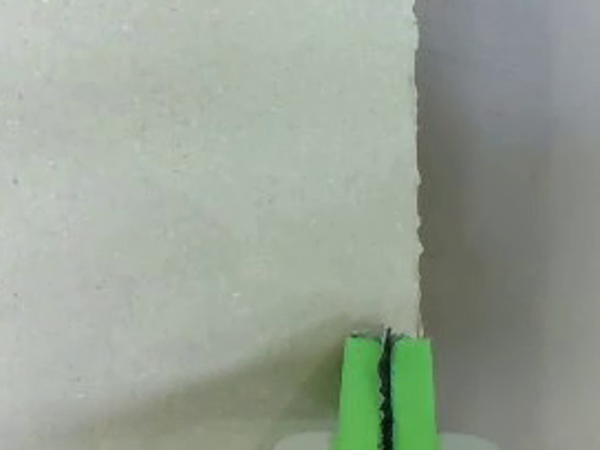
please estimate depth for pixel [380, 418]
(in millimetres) Estimated at 122 mm.
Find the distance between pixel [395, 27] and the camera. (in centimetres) 14.1 cm, roughly.
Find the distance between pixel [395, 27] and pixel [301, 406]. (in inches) Roughly 2.9 in.
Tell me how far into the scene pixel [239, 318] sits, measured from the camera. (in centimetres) Looks like 14.4 cm.
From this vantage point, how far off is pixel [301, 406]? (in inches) That's 6.0 in.
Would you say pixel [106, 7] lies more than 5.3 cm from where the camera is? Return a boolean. True
